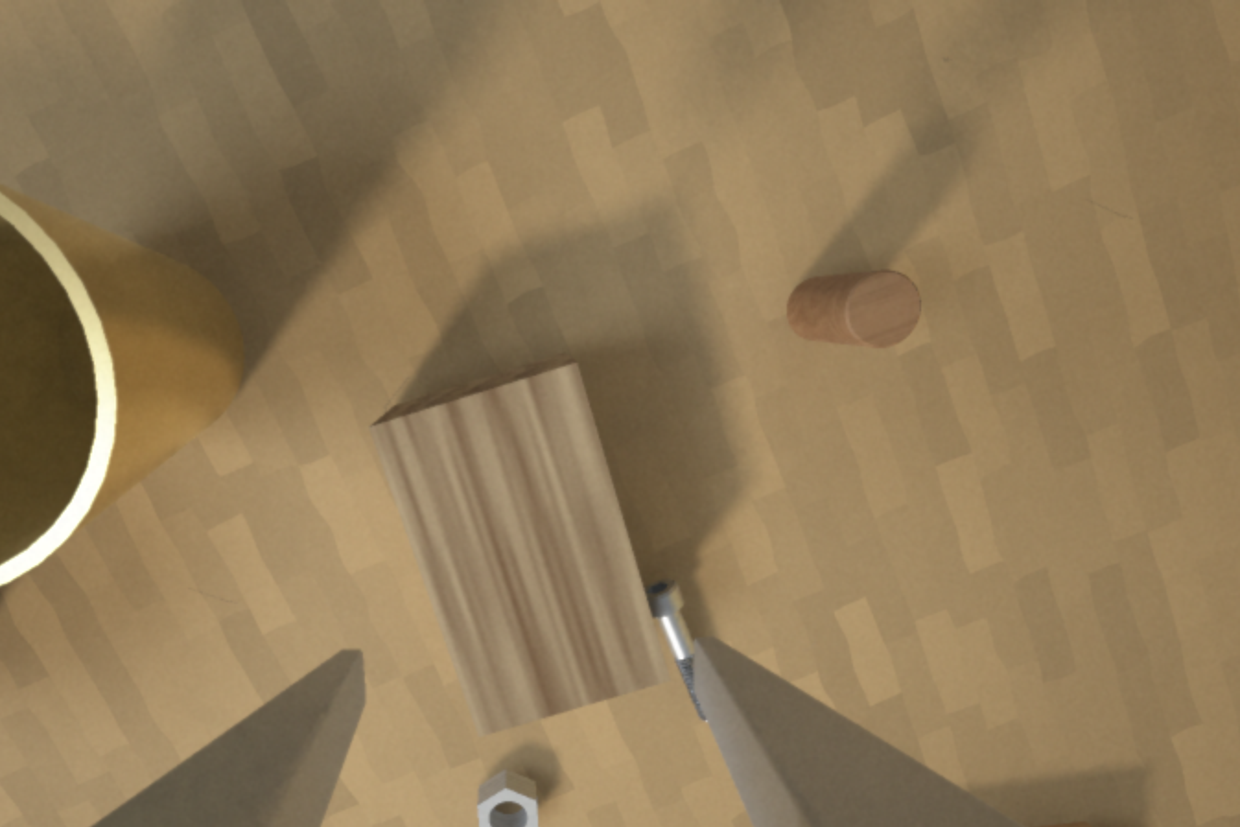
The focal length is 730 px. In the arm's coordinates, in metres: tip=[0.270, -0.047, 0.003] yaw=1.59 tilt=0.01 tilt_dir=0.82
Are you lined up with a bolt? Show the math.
Bolt: pixel (675, 630)
Spot straight below the gripper: (523, 552)
Error right in the picture ≈ 0.047 m
Error up in the picture ≈ -0.038 m
Picture right, in the arm's axes = (cos(yaw), sin(yaw)) = (cos(1.59), sin(1.59)) = (-0.019, 1.000)
Picture up, in the arm's axes = (-sin(yaw), cos(yaw)) = (-1.000, -0.019)
Move = error right * picture right + error up * picture up = 0.047 * (-0.019, 1.000) + (-0.038) * (-1.000, -0.019) = (0.037, 0.048) m
New position = tip + move = (0.270, -0.047) + (0.037, 0.048) = (0.307, 0.001) m
Length of the move = sqrt(0.037^2 + 0.048^2) = 0.061 m
Lined up (within 0.02 m)? 0.061 >= 0.02, so no
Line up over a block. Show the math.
Block: pixel (522, 544)
Spot straight below the gripper: (523, 552)
Error right in the picture ≈ 0.000 m
Error up in the picture ≈ 0.003 m
Picture right, in the arm's axes = (cos(yaw), sin(yaw)) = (cos(1.59), sin(1.59)) = (-0.019, 1.000)
Picture up, in the arm's axes = (-sin(yaw), cos(yaw)) = (-1.000, -0.019)
Move = error right * picture right + error up * picture up = 0.000 * (-0.019, 1.000) + 0.003 * (-1.000, -0.019) = (-0.003, 0.000) m
New position = tip + move = (0.270, -0.047) + (-0.003, 0.000) = (0.267, -0.047) m
Length of the move = sqrt((-0.003)^2 + 0.000^2) = 0.003 m
Lined up before moving (within 0.02 m)? 0.003 < 0.02, so yes
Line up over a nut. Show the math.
Nut: pixel (507, 822)
Spot straight below the gripper: (523, 552)
Error right in the picture ≈ -0.008 m
Error up in the picture ≈ -0.108 m
Picture right, in the arm's axes = (cos(yaw), sin(yaw)) = (cos(1.59), sin(1.59)) = (-0.019, 1.000)
Picture up, in the arm's axes = (-sin(yaw), cos(yaw)) = (-1.000, -0.019)
Move = error right * picture right + error up * picture up = -0.008 * (-0.019, 1.000) + (-0.108) * (-1.000, -0.019) = (0.108, -0.006) m
New position = tip + move = (0.270, -0.047) + (0.108, -0.006) = (0.378, -0.053) m
Length of the move = sqrt(0.108^2 + (-0.006)^2) = 0.108 m
Lined up before moving (within 0.02 m)? 0.108 >= 0.02, so no
